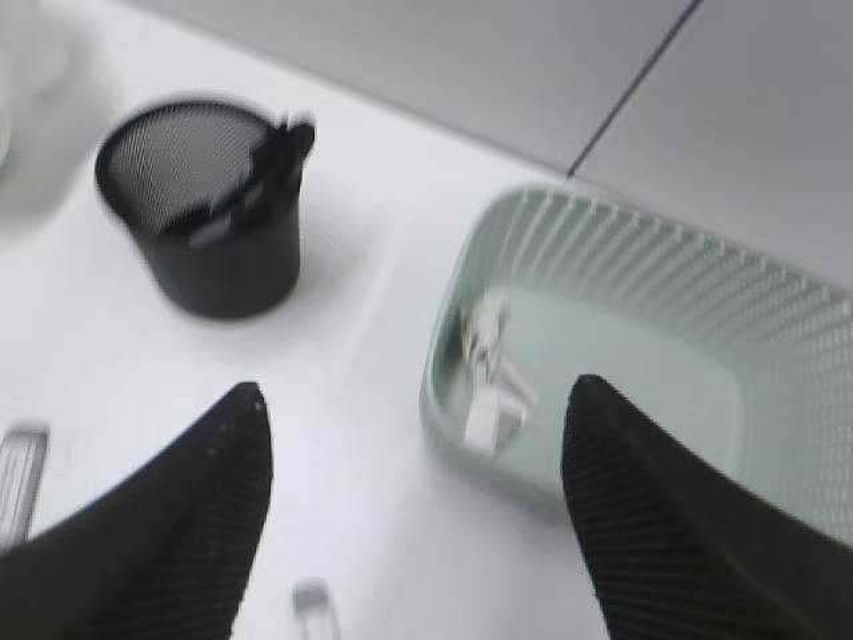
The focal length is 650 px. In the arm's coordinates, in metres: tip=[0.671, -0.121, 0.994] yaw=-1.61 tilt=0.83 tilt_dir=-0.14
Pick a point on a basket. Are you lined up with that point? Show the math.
Basket: at (640, 267)
Spot straight below the gripper: (367, 518)
Offset right in the image ~ 0.144 m
Offset up in the image ~ 0.125 m
Image right, in the arm's axes = (cos(yaw), sin(yaw)) = (cos(-1.61), sin(-1.61)) = (-0.039, -0.999)
Image up, in the arm's axes = (-sin(yaw), cos(yaw)) = (0.999, -0.039)
Move = offset right * image right + offset up * image up = 0.144 * (-0.039, -0.999) + 0.125 * (0.999, -0.039) = (0.119, -0.149) m
Target = tip + move = (0.671, -0.121) + (0.119, -0.149) = (0.790, -0.270) m
Length of the move = sqrt(0.119**2 + (-0.149)**2) = 0.191 m
Lined up (within 0.02 m)? 0.191 >= 0.02, so no
